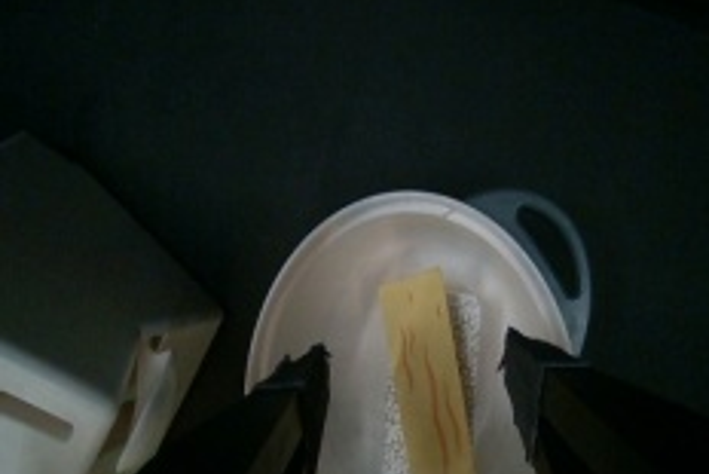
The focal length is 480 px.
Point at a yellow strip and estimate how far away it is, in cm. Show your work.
Pixel: (435, 399)
Opposite edges: (398, 407), (464, 396)
Size in the image = √((464 - 398)² + (407 - 396)²) = 67 px
Actual size ≈ 2.7 cm
Distance from the camera = focal length · actual size / size in the image = 480 · 2.7 / 67 = 19.3 cm
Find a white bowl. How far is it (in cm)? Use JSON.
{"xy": [343, 282], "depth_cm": 20.8}
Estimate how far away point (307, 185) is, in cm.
23.1
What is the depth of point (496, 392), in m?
0.210
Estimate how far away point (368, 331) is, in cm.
21.6
